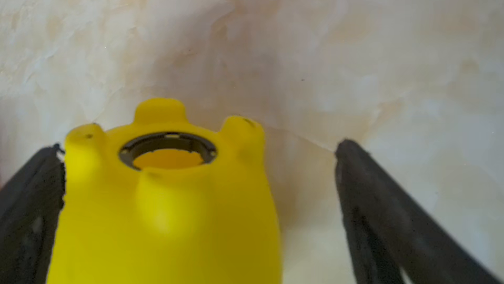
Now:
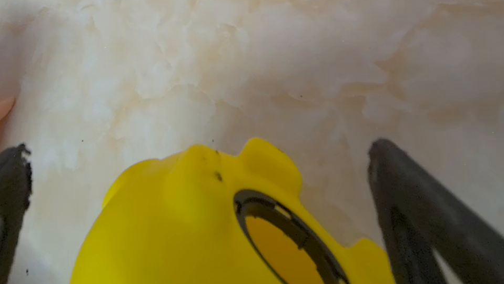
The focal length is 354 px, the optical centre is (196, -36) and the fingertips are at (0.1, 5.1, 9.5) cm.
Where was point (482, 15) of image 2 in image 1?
out of view
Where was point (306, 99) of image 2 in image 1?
[194, 50]
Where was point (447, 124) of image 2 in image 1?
[274, 13]
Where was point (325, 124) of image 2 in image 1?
[209, 59]
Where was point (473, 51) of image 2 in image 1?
out of view
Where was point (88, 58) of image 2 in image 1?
[43, 116]
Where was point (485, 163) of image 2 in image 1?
[300, 24]
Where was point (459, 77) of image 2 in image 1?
out of view
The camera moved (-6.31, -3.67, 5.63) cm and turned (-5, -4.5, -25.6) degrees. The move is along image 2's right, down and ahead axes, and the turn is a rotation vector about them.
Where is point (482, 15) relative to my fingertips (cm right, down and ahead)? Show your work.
Same point in image 1: out of view, so can't triangulate
Estimated depth ~ 17.2 cm
Right of the camera ~ 13.9 cm
Down from the camera ~ 2.3 cm
From the fingertips = (right, down, depth) - fingertips = (13.9, 2.3, 17.2) - (0.1, 5.1, 9.5) = (13.8, -2.8, 7.7) cm
Between the fingers? no
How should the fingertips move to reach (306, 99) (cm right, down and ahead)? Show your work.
Same point in image 1: (194, 50)
Lens distortion: small
Without the rotation = (194, 50) rotated by (5, 4.5, 25.6) degrees = (191, 16)
Parallax in x = 191 - 306 = -115 px
Pixels from centre = 191 - 196 = -5 px
Depth = (focal length * move right - pixels from centre * move ahead) / parallax = (354 * (-6.31) - (-5) * 5.63) / (-115) = (-2233.74 - (-28.15)) / (-115) = -2205.59 / (-115) = 19.2 cm
Right of the camera ~ 6.0 cm
Down from the camera ~ 6.8 cm
From the fingertips = (right, down, depth) - fingertips = (6.0, 6.8, 19.2) - (0.1, 5.1, 9.5) = (5.9, 1.7, 9.7) cm
Between the fingers? no
